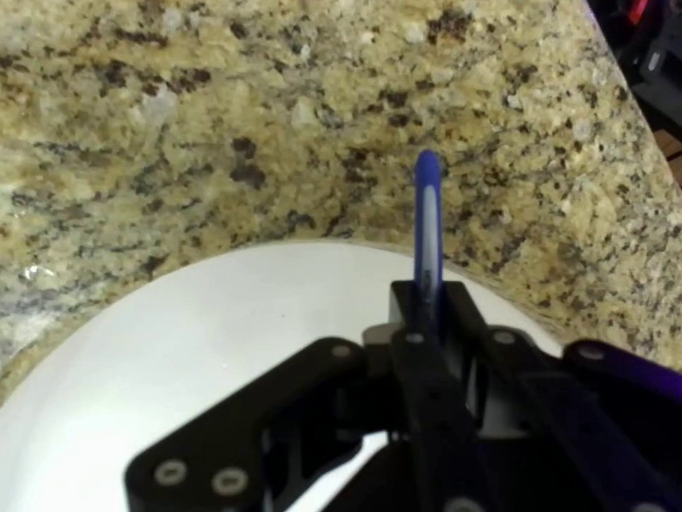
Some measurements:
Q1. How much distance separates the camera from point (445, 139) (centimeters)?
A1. 23.7 centimeters.

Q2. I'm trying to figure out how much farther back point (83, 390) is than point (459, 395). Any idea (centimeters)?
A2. 8.1 centimeters.

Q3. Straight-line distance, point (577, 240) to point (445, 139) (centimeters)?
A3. 8.5 centimeters.

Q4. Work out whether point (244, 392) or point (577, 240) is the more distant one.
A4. Point (577, 240).

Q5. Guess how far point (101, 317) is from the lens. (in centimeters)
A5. 18.4 centimeters.

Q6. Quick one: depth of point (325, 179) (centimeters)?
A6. 21.6 centimeters.

